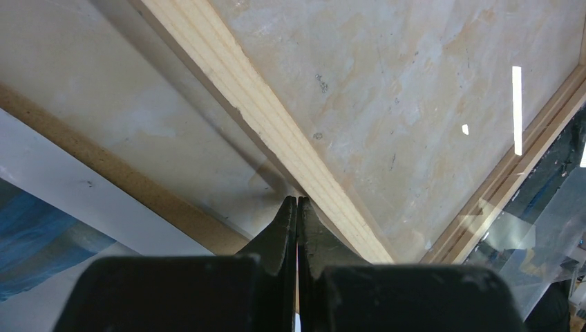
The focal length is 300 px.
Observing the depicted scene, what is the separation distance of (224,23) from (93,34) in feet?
0.13

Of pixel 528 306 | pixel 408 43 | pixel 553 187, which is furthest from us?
pixel 528 306

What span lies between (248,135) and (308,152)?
3.0cm

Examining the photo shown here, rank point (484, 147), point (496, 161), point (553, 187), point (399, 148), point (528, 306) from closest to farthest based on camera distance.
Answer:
point (399, 148), point (484, 147), point (496, 161), point (553, 187), point (528, 306)

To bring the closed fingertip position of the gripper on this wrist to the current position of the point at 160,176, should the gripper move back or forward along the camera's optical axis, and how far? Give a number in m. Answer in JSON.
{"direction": "back", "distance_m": 0.037}

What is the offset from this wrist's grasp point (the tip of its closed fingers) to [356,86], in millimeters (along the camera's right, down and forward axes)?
(30, -60, 5)

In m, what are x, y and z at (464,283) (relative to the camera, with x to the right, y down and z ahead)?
(0.018, 0.013, 0.032)

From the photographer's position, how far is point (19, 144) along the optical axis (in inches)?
3.30

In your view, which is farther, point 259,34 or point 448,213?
point 448,213

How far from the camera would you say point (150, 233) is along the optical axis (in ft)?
0.38

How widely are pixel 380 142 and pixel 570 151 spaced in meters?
0.39

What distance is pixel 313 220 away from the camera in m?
0.11

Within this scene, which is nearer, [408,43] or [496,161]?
[408,43]

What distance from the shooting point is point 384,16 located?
5.80 inches

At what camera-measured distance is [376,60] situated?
0.15 meters

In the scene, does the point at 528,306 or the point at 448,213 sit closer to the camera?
the point at 448,213

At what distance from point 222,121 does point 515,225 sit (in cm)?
42.4

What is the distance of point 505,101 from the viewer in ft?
0.83

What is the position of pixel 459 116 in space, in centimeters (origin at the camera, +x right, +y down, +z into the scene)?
(12.1, -3.7, 22.1)

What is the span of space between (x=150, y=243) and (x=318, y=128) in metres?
0.09

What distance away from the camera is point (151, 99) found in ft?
0.33

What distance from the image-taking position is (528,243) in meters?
0.45

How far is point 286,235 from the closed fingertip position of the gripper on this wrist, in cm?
5.3

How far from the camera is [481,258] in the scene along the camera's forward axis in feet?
1.14

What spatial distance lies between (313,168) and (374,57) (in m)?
0.07

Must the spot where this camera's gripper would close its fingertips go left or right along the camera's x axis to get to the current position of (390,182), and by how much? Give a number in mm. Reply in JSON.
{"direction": "right", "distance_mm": 62}

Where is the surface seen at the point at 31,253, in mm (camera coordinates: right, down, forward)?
(-87, 29, 97)
